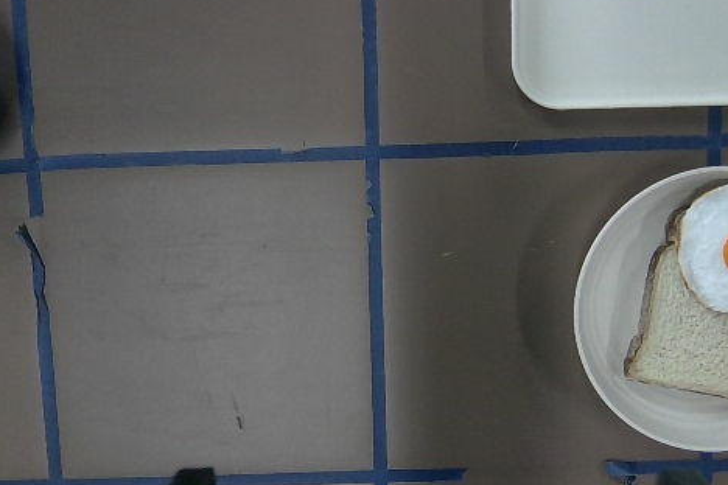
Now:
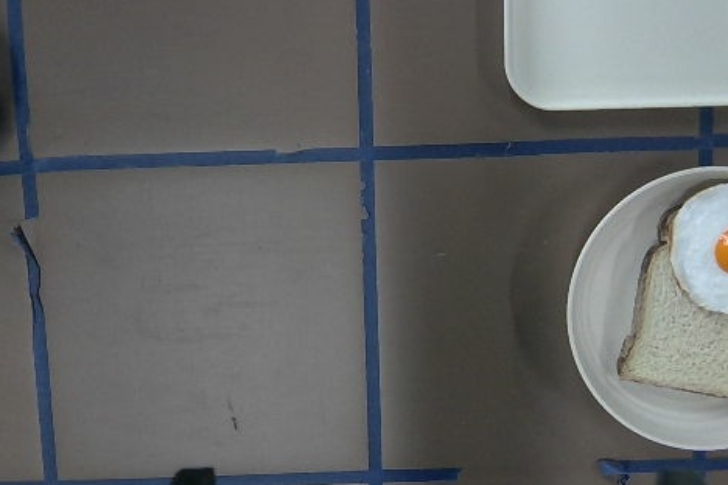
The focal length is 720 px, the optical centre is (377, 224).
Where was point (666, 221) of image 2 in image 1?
[674, 221]
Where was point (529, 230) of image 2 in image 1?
[536, 230]
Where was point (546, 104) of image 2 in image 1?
[554, 103]
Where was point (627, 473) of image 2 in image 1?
[634, 474]
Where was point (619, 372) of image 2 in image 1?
[626, 372]
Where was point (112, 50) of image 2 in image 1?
[117, 48]
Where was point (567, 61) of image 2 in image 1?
[574, 59]
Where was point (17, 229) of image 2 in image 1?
[22, 227]
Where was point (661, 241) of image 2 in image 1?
[669, 241]
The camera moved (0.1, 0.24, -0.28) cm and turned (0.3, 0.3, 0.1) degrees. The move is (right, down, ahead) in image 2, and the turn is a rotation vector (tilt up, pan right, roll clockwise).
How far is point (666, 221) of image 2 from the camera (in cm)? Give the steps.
Match in image 1: (674, 221)
Lens distortion: small
With the camera's turn undone = (674, 221) rotated by (-0.3, -0.3, -0.1) degrees = (670, 224)
Shift in x = 670 - 666 = 4 px, too small to triangulate
Estimated depth ≈ 50.9 cm
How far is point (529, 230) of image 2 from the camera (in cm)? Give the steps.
Match in image 1: (536, 230)
Lens distortion: small
With the camera's turn undone = (536, 230) rotated by (-0.3, -0.3, -0.1) degrees = (532, 233)
Shift in x = 532 - 529 = 3 px, too small to triangulate
Estimated depth ≈ 52.1 cm
